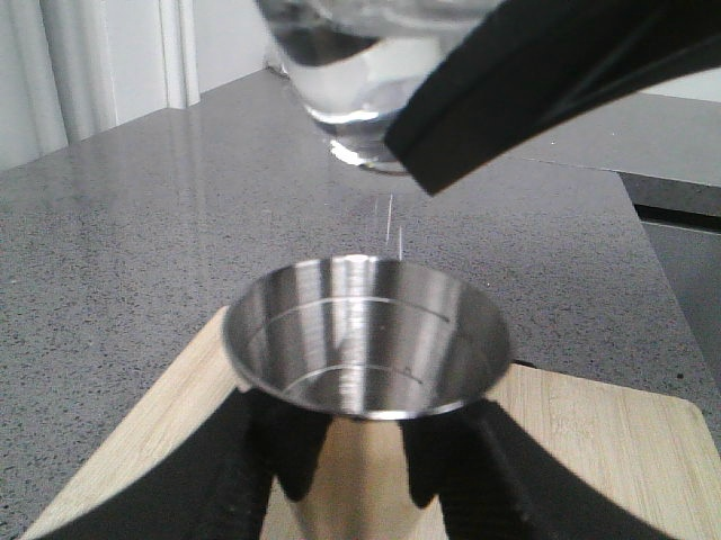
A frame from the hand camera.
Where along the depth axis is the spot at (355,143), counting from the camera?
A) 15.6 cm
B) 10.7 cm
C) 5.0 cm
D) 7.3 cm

B

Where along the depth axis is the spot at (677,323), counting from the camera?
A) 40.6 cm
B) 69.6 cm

A

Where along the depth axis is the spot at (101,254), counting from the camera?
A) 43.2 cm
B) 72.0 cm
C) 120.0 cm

A

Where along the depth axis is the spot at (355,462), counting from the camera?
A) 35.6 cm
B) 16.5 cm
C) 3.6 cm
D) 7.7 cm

D

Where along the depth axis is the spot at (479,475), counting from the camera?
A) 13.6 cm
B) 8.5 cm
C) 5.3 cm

B

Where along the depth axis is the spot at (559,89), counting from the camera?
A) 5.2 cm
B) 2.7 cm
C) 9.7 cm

C

